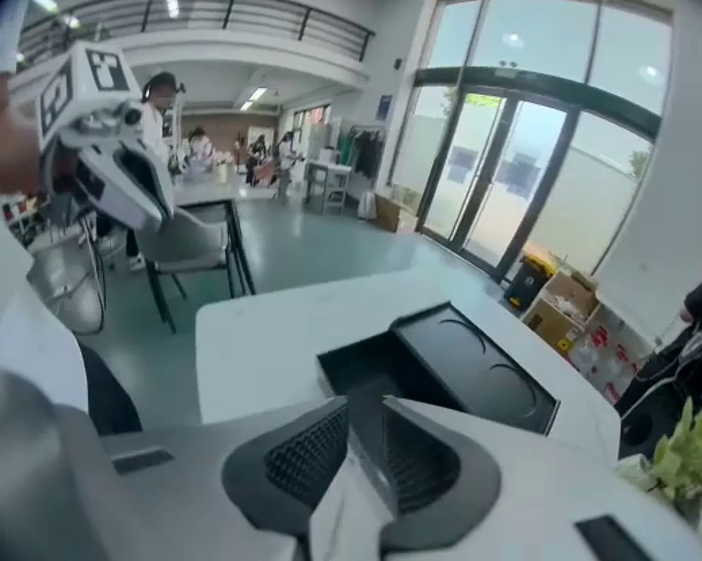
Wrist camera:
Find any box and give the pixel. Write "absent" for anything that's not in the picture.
359,361
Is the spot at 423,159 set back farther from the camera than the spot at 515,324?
Yep.
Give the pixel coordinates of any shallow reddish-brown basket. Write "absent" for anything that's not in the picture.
absent
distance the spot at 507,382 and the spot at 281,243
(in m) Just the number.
2.40
